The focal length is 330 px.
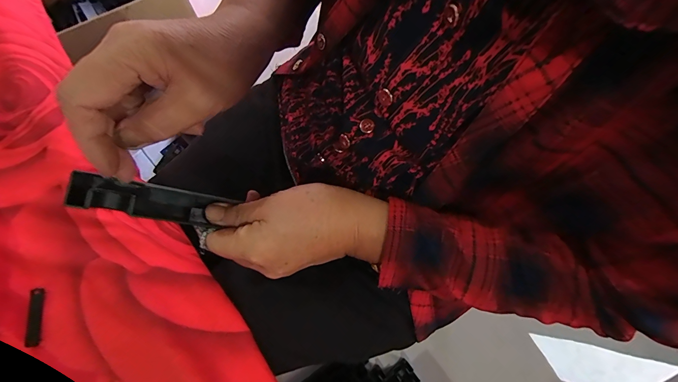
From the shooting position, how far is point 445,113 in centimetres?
21.0

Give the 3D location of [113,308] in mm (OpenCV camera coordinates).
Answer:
(-191, 100, 277)

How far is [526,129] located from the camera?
16.5 centimetres

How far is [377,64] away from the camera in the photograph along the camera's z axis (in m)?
0.23

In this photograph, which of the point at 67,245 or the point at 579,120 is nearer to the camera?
the point at 579,120

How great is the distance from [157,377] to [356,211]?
21.8 cm

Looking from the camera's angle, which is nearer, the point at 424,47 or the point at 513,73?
the point at 513,73

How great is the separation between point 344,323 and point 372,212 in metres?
0.16

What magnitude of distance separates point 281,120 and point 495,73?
0.25 metres

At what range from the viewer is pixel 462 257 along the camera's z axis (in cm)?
23.7

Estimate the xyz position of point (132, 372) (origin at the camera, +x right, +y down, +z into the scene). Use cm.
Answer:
(-17.1, 15.1, 27.1)

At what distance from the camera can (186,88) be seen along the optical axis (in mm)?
187

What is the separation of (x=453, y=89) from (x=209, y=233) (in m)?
0.20

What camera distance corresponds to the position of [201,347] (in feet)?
0.96

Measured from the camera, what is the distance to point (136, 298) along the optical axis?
28.5cm

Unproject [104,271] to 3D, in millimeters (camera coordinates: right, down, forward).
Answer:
(-205, 70, 285)

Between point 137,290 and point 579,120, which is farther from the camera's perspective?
point 137,290

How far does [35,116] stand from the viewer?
323mm

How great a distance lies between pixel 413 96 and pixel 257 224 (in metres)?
0.14

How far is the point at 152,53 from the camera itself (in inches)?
6.81

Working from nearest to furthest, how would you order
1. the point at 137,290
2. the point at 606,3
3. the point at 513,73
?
the point at 606,3 < the point at 513,73 < the point at 137,290

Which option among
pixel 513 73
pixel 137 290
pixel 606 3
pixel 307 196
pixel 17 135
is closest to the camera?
pixel 606 3

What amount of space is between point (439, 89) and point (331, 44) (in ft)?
0.34
